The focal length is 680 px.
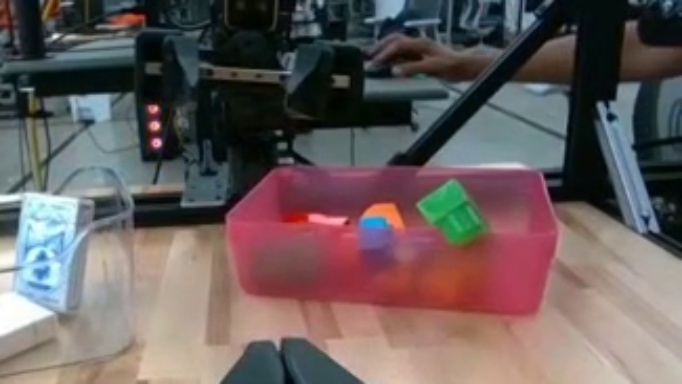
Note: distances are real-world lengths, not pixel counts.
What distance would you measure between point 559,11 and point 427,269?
358mm

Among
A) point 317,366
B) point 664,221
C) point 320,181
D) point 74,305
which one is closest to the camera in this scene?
point 317,366

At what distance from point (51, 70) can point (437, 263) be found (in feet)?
3.145

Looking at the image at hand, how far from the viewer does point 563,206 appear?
78.5 centimetres

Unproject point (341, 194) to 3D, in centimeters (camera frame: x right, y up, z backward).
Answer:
(-0.3, -0.3, -71.1)

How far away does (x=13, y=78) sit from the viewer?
1236 millimetres

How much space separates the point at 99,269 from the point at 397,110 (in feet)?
2.707

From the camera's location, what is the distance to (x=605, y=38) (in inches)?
29.78

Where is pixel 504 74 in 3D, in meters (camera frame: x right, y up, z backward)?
(0.164, 0.120, -0.757)

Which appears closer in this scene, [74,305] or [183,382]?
[183,382]

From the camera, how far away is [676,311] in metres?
0.538

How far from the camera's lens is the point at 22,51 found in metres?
1.229

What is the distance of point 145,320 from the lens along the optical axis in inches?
20.39

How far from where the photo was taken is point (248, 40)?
0.565 metres

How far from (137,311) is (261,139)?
0.877ft

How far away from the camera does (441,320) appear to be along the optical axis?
1.719 feet

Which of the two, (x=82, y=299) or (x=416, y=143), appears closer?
(x=82, y=299)

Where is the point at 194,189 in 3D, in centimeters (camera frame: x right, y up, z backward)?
(-17.4, 0.2, -79.3)

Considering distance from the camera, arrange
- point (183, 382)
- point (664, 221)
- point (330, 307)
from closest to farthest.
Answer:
point (183, 382) → point (330, 307) → point (664, 221)

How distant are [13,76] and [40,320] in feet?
3.001

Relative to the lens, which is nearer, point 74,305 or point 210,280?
point 74,305

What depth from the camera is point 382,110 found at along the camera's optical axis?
123.2cm

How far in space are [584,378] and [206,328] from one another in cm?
25.9
